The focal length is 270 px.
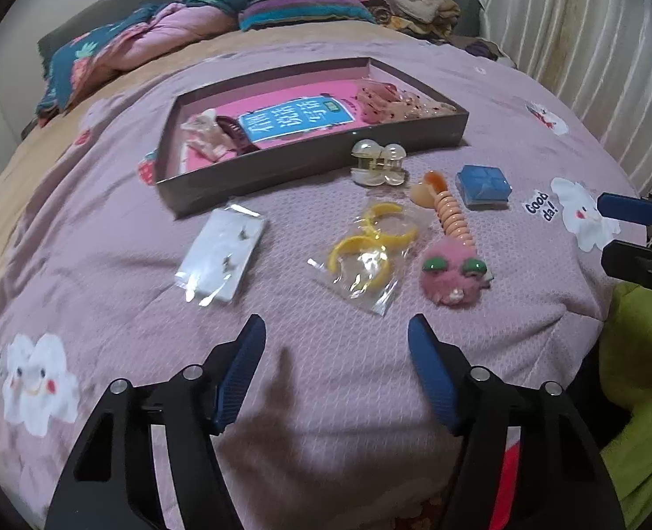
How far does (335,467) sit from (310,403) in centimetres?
3.7

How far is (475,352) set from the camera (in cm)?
13.6

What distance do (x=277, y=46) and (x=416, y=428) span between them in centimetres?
74.5

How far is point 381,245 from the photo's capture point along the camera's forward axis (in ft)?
0.547

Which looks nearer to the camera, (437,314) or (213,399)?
(213,399)

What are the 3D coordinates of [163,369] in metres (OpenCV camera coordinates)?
(-0.097, 0.063, 0.133)

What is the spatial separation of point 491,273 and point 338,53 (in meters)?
0.534

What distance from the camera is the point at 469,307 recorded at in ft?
0.494

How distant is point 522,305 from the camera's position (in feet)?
0.488

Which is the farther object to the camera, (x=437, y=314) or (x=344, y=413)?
(x=437, y=314)

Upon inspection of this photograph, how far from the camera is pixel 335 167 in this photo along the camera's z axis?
0.219m

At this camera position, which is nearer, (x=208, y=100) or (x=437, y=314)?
(x=437, y=314)

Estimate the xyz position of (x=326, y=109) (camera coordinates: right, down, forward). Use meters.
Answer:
(-0.001, -0.183, 0.282)

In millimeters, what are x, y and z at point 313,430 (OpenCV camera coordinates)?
(-7, 82, 116)

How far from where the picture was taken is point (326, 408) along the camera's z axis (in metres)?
0.122

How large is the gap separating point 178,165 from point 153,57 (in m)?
1.099

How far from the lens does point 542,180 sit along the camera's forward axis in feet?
0.714

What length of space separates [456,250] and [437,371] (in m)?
0.083

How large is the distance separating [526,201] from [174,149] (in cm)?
36.3

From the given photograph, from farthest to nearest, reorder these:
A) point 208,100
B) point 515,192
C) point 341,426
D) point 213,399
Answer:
point 208,100 → point 515,192 → point 341,426 → point 213,399

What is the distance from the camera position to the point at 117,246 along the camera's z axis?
181mm

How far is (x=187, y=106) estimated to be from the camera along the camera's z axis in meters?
0.298

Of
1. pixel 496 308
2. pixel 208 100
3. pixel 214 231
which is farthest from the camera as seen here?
pixel 208 100
